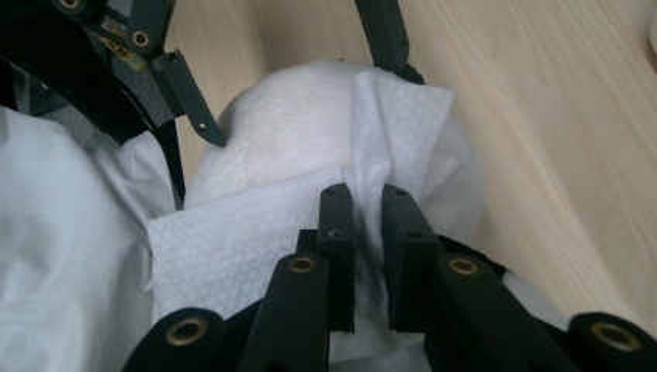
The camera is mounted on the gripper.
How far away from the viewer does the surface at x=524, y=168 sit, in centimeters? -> Approx. 20.9 centimeters.
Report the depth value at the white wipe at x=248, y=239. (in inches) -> Approx. 3.5 inches.
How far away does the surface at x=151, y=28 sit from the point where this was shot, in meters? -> Approx. 0.120 meters.
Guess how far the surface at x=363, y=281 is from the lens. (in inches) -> Approx. 3.6 inches.
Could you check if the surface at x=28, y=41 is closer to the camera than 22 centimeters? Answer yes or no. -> No.
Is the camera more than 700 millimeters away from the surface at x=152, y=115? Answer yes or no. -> Yes.
